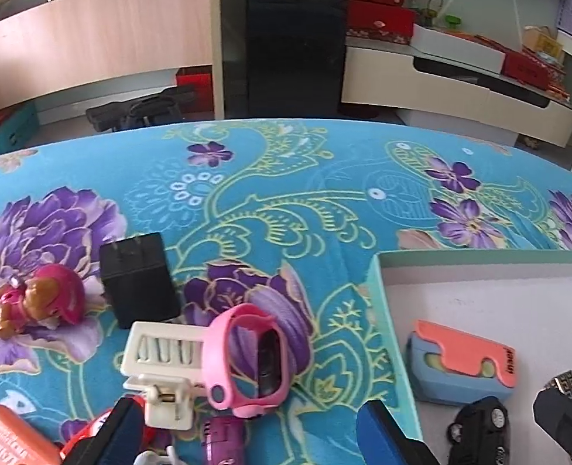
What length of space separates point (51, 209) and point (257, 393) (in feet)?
0.821

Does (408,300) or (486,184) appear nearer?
(408,300)

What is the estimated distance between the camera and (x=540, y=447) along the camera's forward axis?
0.494 ft

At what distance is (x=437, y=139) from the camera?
15.86 inches

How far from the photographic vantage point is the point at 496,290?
0.793 feet

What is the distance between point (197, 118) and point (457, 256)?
4.075ft

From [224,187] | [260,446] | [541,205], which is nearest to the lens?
[260,446]

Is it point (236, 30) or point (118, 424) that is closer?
point (118, 424)

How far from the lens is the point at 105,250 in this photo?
7.13 inches

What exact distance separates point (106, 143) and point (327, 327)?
31.5cm

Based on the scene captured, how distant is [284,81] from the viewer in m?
1.196

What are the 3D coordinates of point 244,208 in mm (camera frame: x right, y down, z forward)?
(-32, -19, 284)

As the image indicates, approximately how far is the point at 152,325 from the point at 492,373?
19.3cm

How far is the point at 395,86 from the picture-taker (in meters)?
1.259

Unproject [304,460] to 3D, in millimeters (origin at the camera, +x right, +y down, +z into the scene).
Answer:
(12, 111, 151)

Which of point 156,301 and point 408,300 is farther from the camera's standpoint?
point 408,300

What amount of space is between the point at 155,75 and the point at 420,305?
1.478 metres

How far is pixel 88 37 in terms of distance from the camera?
1078 mm

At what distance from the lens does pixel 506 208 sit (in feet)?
1.070

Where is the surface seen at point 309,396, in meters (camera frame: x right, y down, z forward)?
(0.014, 0.087, 0.179)

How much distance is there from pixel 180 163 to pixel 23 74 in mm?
1362

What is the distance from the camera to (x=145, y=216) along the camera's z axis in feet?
0.893

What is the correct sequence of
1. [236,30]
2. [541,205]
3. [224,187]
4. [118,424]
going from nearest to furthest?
1. [118,424]
2. [224,187]
3. [541,205]
4. [236,30]
